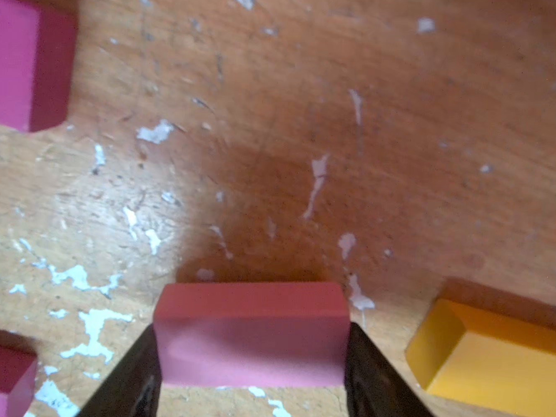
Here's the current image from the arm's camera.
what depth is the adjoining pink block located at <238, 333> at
Approximately 8.6 centimetres
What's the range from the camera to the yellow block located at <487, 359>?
Approximately 9.9 centimetres
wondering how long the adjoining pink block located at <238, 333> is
Approximately 5.9 centimetres
